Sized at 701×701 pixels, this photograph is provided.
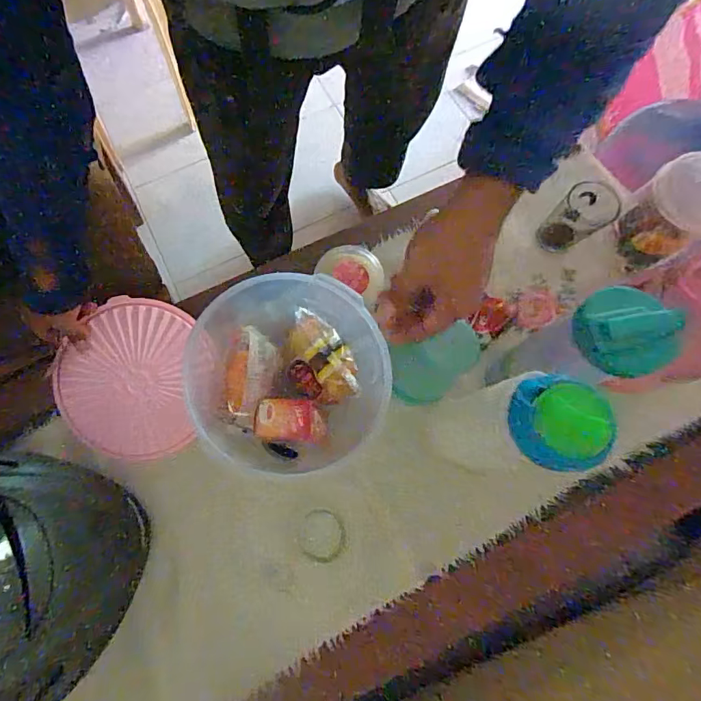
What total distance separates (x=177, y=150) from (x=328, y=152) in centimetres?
42.6

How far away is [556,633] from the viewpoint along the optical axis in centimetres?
56.1

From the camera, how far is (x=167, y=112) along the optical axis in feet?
3.67

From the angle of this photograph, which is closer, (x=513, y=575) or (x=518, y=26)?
(x=518, y=26)

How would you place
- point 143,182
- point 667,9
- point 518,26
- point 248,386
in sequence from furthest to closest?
point 143,182 → point 248,386 → point 518,26 → point 667,9

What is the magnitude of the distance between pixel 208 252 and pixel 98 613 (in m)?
0.90

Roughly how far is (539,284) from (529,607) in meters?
0.39

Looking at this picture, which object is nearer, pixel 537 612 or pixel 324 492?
pixel 537 612

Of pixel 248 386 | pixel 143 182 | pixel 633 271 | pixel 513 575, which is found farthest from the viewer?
pixel 143 182

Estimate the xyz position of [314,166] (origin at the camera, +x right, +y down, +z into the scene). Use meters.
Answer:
(-0.086, -0.425, 1.054)

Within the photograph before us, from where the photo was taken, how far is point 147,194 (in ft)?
3.73

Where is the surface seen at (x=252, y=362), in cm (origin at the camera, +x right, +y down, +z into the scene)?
(-11.6, 1.2, 54.3)

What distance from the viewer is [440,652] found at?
1.910 ft

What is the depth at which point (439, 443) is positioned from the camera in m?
0.67

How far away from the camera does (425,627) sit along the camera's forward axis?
59.5 cm

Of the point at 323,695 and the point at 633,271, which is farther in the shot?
the point at 633,271

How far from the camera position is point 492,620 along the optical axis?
58.6 centimetres

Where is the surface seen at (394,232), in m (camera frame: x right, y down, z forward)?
(0.058, -0.171, 0.684)

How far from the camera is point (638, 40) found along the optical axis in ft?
0.97

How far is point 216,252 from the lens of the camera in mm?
1214

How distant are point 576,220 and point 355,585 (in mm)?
556

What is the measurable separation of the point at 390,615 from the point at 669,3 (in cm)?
60.9

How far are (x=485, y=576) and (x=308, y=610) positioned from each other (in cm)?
21.0
